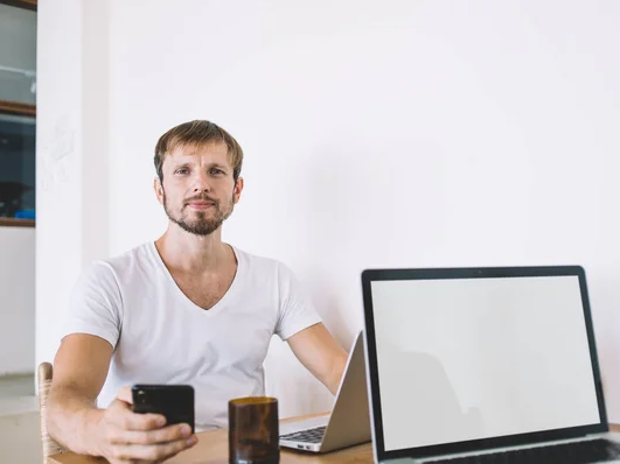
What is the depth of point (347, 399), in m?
1.060
